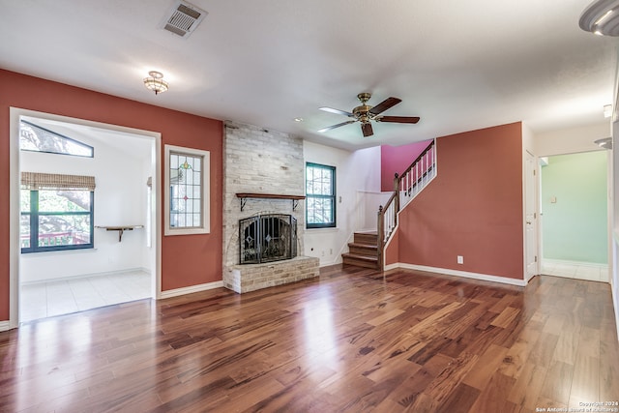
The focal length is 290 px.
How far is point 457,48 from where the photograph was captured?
255 centimetres

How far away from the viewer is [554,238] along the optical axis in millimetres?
6629

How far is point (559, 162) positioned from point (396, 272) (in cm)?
459

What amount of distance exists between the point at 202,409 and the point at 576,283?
5.83 meters

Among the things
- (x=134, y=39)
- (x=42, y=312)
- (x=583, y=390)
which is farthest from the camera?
(x=42, y=312)

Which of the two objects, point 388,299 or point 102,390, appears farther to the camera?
point 388,299

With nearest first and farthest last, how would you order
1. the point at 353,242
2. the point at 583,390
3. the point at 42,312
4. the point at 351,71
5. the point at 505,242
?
the point at 583,390 < the point at 351,71 < the point at 42,312 < the point at 505,242 < the point at 353,242

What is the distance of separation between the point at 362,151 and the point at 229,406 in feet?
21.2

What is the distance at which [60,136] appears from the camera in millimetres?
5484

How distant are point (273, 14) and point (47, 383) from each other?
3.13 metres

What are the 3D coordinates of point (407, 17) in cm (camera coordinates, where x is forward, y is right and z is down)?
(214, 73, -140)

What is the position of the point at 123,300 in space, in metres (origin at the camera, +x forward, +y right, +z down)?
(4.08, -2.62, 1.32)

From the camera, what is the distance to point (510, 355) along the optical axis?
2445 mm

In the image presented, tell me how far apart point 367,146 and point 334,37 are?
172 inches

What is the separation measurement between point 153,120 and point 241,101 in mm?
1290

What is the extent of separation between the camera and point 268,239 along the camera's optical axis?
521 cm

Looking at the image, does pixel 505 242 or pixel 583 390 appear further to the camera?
pixel 505 242

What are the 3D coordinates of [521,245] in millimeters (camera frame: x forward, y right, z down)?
(4711, 3454, 629)

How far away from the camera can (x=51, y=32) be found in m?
2.35

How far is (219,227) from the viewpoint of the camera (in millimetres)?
4695

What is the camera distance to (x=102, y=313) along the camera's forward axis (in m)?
3.51

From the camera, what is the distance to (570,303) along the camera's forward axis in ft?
12.4

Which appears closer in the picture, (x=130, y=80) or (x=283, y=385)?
(x=283, y=385)
